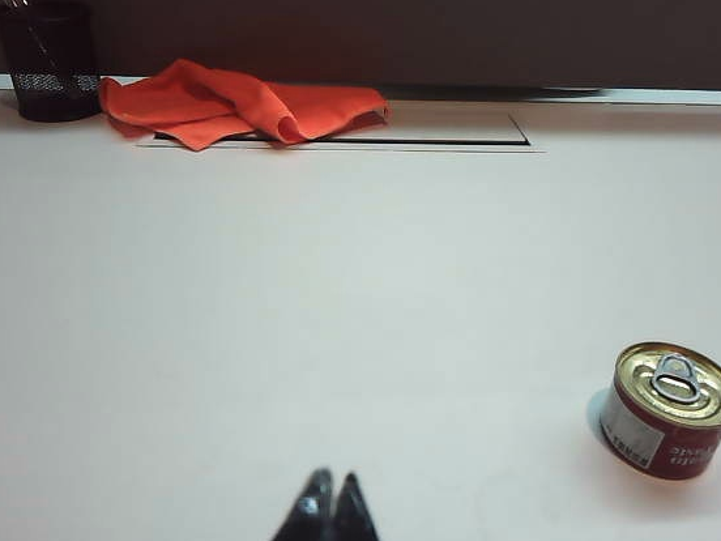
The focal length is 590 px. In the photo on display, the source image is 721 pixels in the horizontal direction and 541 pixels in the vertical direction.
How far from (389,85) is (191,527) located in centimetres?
55.4

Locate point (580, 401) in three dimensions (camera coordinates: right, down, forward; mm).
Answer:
(116, 69, 310)

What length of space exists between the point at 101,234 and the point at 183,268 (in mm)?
81

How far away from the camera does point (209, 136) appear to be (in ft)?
1.91

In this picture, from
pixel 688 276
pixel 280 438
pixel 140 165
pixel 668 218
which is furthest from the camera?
pixel 140 165

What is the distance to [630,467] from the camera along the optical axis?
27.6 cm

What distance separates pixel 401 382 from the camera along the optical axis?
0.32 metres

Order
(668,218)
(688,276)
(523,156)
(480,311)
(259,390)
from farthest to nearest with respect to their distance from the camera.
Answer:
1. (523,156)
2. (668,218)
3. (688,276)
4. (480,311)
5. (259,390)

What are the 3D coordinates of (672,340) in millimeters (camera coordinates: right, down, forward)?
(189, 42, 352)

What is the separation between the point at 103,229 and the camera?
0.45 metres

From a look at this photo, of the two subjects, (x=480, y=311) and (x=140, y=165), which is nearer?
(x=480, y=311)

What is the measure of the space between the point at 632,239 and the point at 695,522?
0.24 metres

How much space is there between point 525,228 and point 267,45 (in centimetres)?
37.3

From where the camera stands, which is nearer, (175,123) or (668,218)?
(668,218)

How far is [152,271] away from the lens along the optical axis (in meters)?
0.40

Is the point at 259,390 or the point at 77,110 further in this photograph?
the point at 77,110

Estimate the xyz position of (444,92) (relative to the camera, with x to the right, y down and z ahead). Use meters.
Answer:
(0.102, -0.216, 0.709)

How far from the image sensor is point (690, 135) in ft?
2.08

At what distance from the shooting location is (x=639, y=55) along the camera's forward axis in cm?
67.0

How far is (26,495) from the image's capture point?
0.26 meters

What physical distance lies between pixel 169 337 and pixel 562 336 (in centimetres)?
23.1

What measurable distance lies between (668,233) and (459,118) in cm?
28.1

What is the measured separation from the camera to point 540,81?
0.69 m
